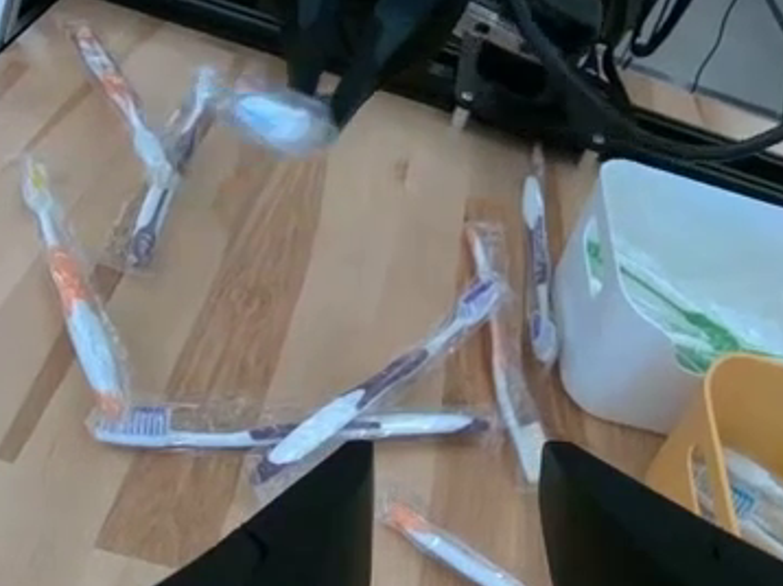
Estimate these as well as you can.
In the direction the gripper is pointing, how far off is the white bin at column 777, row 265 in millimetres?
354

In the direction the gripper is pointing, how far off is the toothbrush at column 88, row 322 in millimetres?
217

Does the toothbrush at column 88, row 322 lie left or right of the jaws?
left

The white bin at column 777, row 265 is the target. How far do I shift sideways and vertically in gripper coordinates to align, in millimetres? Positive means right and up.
240, -55

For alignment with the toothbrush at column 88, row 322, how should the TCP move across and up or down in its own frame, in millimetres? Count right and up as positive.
-152, -49

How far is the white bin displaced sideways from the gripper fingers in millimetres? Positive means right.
240

